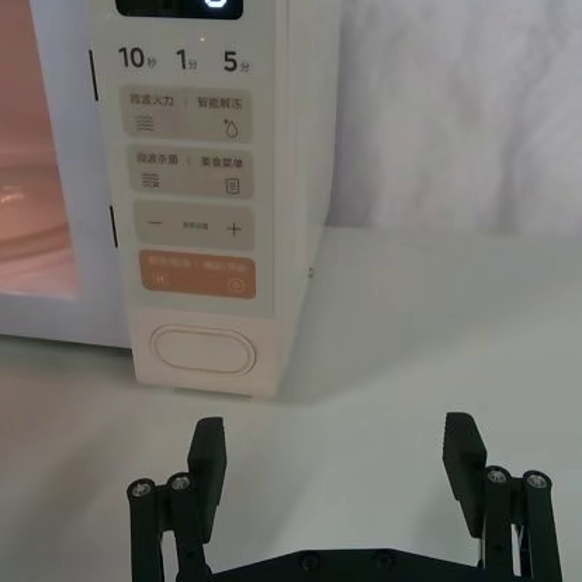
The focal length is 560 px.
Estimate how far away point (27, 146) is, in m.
0.558
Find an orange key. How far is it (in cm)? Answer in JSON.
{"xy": [197, 277], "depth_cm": 27.3}
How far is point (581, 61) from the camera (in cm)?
53.6
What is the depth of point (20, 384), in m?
0.322
